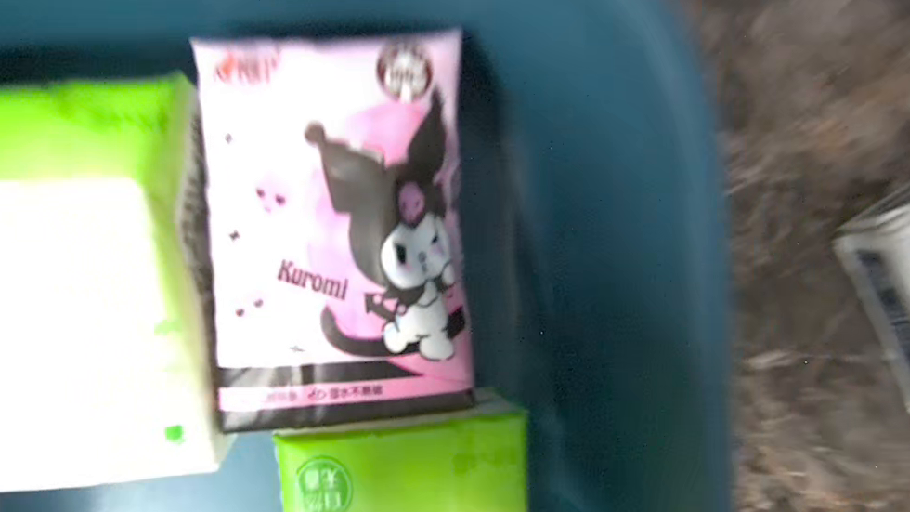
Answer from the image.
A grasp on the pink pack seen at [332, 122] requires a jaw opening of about 0.048m.
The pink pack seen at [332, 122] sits 0.120m from the camera.
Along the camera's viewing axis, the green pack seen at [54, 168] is 0.113m out.
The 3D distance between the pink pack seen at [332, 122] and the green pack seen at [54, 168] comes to 0.051m.
